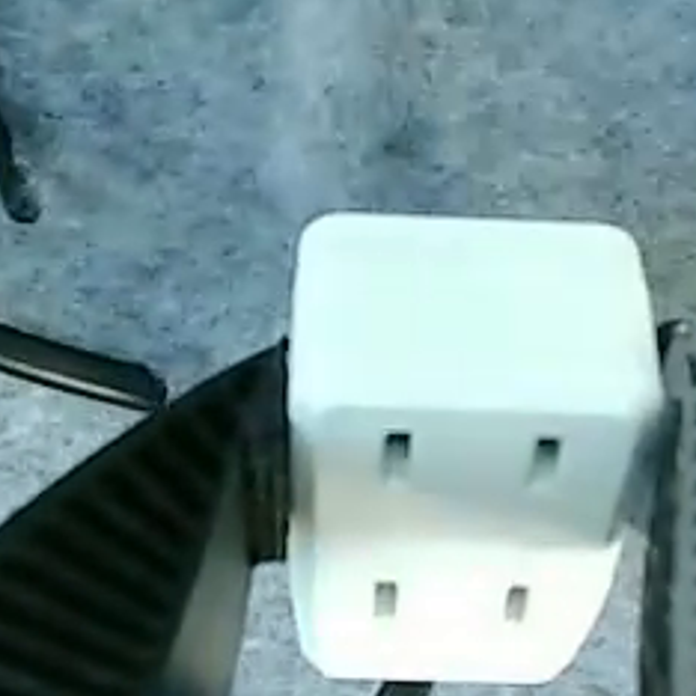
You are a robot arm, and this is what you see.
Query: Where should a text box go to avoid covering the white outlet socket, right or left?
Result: left
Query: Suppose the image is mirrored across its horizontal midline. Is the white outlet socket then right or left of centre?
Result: right
